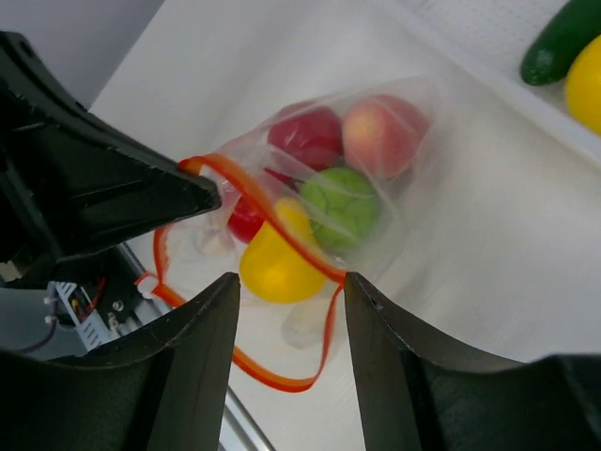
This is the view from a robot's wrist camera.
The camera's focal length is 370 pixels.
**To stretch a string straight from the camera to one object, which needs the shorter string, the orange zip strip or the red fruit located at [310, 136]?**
the orange zip strip

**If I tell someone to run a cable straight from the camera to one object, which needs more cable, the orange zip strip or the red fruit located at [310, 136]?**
the red fruit

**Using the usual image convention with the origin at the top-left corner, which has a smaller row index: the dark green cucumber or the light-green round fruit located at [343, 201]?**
the dark green cucumber

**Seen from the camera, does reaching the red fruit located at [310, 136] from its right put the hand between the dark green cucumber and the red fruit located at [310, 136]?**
yes

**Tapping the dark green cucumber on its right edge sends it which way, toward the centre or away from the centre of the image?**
toward the centre

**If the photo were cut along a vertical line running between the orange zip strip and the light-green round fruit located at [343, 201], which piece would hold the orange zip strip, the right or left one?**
left

